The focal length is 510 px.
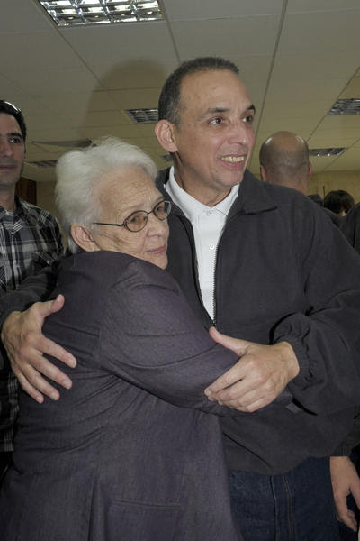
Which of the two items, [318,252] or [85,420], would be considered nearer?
[85,420]

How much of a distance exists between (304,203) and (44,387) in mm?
909

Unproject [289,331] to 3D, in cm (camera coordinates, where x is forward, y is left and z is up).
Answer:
(132, -29, -16)

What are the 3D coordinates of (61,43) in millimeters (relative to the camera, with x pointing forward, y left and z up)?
(4859, 1135, 2171)

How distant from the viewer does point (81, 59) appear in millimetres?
5242

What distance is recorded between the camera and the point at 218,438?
1.23 meters

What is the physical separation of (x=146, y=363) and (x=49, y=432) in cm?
30

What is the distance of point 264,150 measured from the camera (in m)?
3.16

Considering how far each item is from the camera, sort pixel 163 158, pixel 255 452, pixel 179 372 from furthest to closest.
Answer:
1. pixel 163 158
2. pixel 255 452
3. pixel 179 372

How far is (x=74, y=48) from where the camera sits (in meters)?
4.98

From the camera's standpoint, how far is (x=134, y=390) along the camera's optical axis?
1.19 meters

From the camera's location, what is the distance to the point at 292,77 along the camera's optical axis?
19.8 ft

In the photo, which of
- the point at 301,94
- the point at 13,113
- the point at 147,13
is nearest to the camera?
the point at 13,113

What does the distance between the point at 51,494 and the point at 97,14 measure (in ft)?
14.1

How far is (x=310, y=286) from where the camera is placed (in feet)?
4.74

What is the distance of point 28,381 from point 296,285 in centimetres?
77

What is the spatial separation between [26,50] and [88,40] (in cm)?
65

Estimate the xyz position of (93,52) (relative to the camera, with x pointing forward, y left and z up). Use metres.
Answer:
(5.09, 0.87, 2.18)

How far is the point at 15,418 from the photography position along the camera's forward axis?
230 centimetres

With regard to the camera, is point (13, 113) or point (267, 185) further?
point (13, 113)

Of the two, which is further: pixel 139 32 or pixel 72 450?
pixel 139 32

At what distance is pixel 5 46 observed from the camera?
15.9ft

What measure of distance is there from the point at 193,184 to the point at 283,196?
11.9 inches
